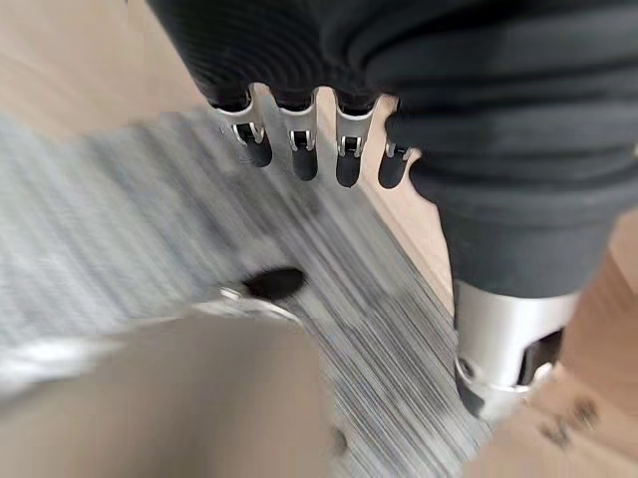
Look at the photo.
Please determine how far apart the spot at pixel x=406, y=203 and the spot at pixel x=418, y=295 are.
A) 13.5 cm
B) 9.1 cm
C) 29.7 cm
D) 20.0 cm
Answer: D
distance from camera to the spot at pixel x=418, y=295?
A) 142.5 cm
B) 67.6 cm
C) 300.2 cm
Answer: B
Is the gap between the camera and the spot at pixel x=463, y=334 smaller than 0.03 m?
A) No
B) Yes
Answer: A
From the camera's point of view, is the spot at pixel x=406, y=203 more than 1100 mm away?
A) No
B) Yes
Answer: A
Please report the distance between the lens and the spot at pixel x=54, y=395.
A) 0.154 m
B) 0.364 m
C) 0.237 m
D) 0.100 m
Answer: A
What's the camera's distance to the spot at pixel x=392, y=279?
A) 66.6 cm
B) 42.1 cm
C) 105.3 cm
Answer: A
